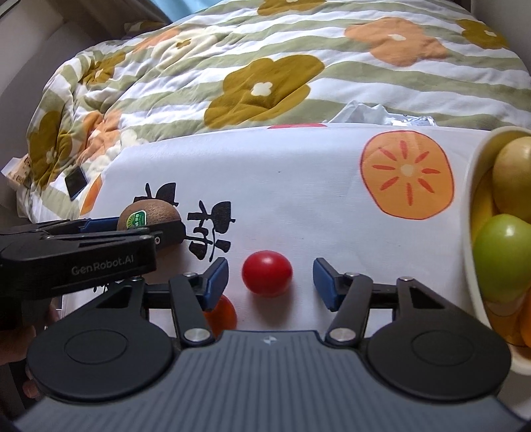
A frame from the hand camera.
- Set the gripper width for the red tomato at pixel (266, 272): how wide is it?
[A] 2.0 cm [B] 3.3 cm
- [B]
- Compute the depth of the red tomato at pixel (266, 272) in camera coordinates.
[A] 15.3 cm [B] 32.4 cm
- [A]
